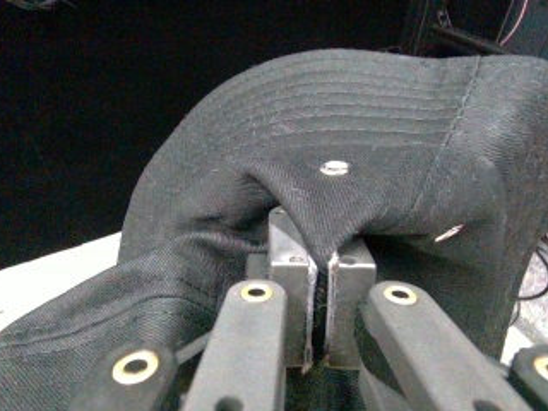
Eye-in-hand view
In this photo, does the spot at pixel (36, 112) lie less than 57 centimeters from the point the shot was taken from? nope
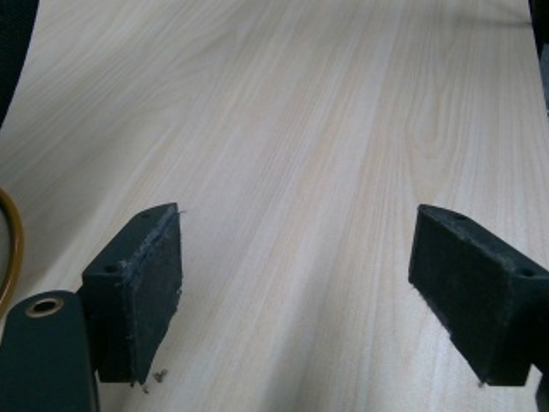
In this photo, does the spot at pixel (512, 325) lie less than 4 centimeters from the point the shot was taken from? nope
